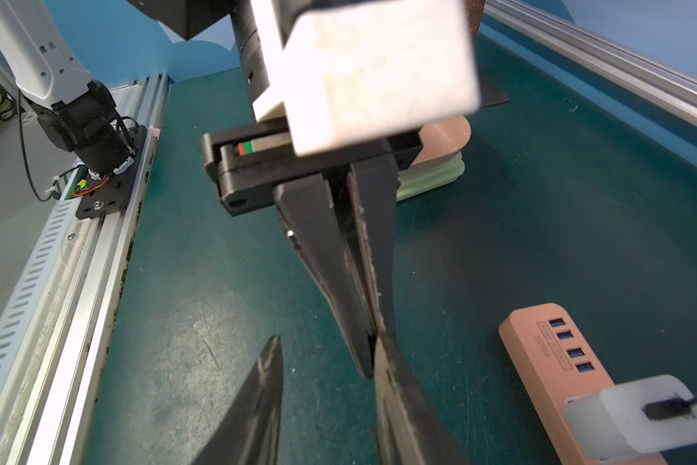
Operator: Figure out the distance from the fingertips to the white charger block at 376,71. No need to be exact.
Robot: 8 cm
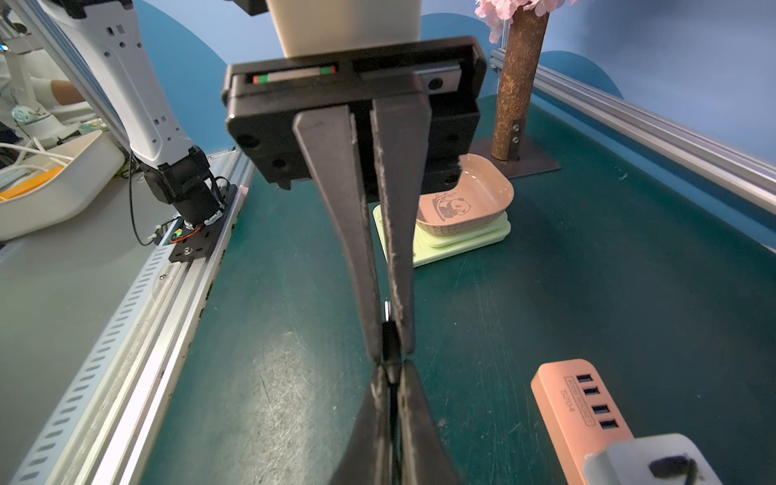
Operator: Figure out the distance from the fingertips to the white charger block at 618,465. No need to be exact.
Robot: 17 cm
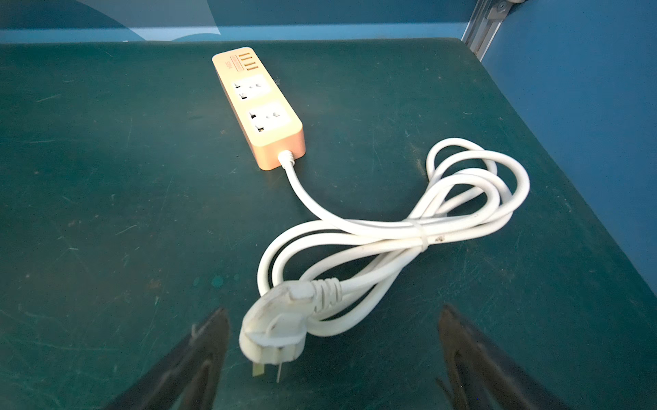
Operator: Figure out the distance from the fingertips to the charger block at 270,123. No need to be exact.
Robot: 18 cm
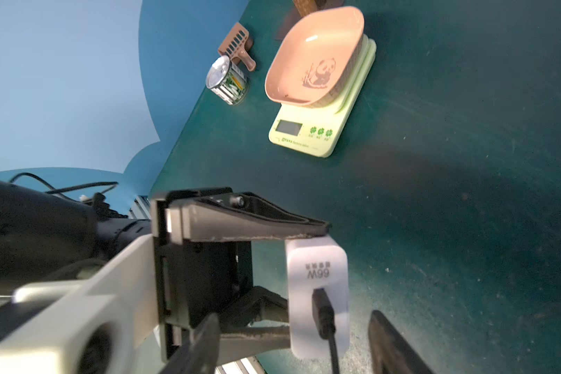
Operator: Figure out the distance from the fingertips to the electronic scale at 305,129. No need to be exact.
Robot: 32 cm
